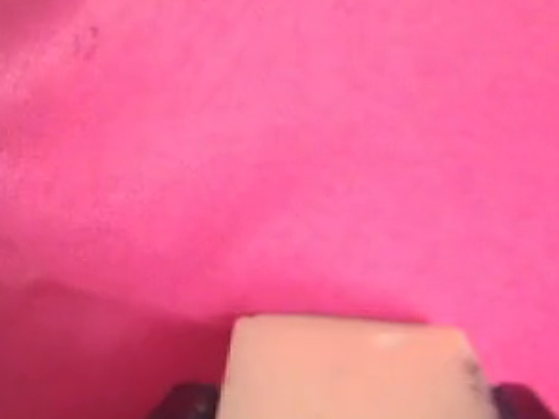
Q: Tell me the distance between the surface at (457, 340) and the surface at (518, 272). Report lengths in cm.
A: Somewhere around 2.2 centimetres.
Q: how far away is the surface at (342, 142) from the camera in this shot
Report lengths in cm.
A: Roughly 13.5 centimetres.
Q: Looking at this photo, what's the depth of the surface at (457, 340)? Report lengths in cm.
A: Estimated at 11.8 centimetres.
